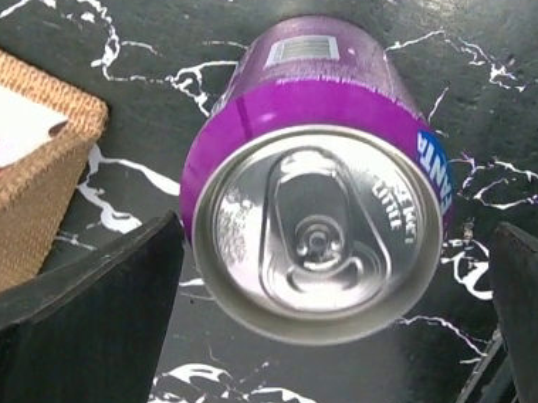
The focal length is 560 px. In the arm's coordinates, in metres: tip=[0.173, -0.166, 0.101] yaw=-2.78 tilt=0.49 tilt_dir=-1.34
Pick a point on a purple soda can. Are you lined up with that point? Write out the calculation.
Purple soda can: pixel (315, 175)
Going straight down, the gripper lands at: (332, 234)
Gap right in the picture ≈ -0.005 m
Gap up in the picture ≈ 0.027 m
Picture right, in the arm's axes = (cos(yaw), sin(yaw)) = (cos(-2.78), sin(-2.78)) = (-0.935, -0.354)
Picture up, in the arm's axes = (-sin(yaw), cos(yaw)) = (0.354, -0.935)
Move = gap right × picture right + gap up × picture up = -0.005 × (-0.935, -0.354) + 0.027 × (0.354, -0.935) = (0.014, -0.023) m
Goal = tip + move = (0.173, -0.166) + (0.014, -0.023) = (0.187, -0.189) m
Distance to move = √(0.014² + (-0.023)²) = 0.027 m
Lined up (within 0.02 m)? 0.027 ≥ 0.02, so no
